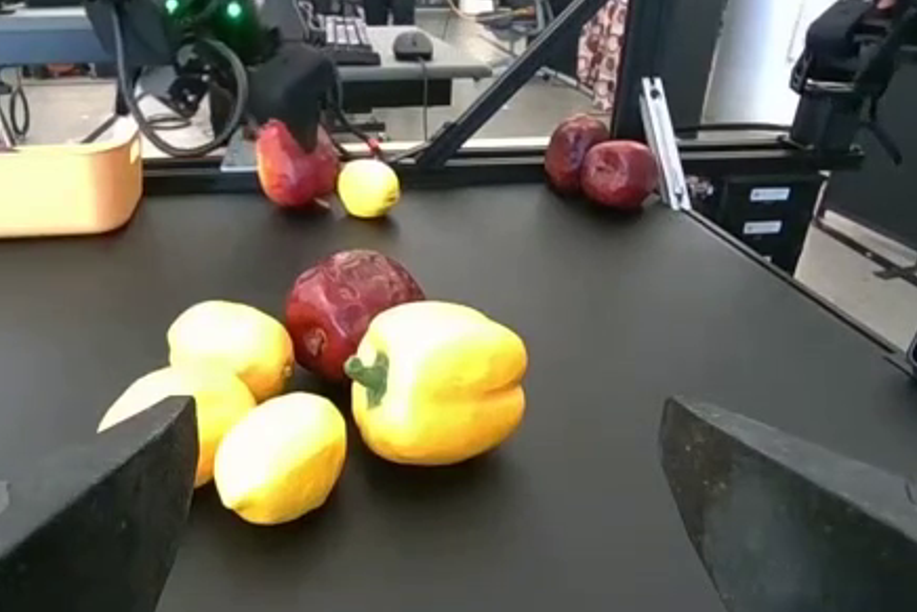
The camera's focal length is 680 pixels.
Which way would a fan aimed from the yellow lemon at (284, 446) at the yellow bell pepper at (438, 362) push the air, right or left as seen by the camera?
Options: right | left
right
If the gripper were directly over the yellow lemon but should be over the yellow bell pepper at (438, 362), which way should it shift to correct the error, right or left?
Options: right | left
right
